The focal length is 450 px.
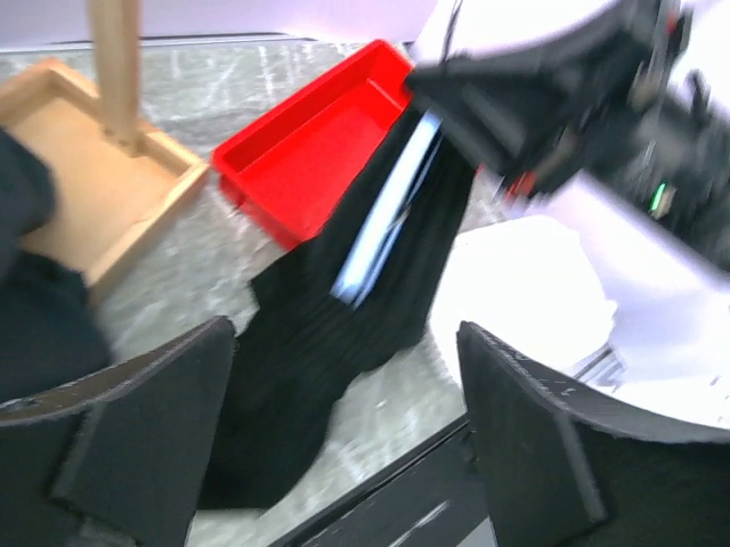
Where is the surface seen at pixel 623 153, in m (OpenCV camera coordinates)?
(0.122, -0.058, 0.208)

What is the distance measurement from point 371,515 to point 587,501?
55.7cm

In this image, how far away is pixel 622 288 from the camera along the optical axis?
2.574ft

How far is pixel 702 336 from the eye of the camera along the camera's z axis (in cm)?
70.5

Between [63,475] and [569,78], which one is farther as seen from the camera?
[569,78]

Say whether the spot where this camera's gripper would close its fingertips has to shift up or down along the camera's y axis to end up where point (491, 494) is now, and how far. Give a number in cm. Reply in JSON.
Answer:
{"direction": "down", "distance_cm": 3.6}

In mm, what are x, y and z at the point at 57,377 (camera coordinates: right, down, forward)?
(-234, 78, 337)

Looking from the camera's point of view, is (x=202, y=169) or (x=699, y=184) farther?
(x=202, y=169)

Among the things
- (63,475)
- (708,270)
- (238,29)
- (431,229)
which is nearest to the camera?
(63,475)

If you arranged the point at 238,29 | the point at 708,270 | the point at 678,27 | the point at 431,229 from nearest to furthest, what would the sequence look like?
the point at 678,27, the point at 708,270, the point at 431,229, the point at 238,29

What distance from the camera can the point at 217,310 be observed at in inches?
22.57

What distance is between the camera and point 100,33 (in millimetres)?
447

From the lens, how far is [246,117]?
706 mm

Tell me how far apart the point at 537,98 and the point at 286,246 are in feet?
1.492

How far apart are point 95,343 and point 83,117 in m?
0.340

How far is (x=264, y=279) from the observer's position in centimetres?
59.3

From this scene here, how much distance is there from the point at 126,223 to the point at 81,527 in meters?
0.560

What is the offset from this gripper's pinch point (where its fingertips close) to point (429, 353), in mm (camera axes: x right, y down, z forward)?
(102, 96, 504)

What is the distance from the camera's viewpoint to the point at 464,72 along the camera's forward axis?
0.231 meters

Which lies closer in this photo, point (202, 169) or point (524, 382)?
point (524, 382)

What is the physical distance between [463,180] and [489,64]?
4.26 inches

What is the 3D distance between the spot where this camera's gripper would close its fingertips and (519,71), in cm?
15.3

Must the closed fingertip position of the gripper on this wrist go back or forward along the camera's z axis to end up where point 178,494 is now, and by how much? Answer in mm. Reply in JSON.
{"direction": "back", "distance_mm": 45}

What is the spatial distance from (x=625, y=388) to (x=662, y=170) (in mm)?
435

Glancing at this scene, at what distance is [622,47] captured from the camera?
0.591 ft

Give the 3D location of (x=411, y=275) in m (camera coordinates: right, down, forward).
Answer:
(0.038, -0.001, 0.353)

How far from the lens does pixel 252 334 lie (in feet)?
1.781
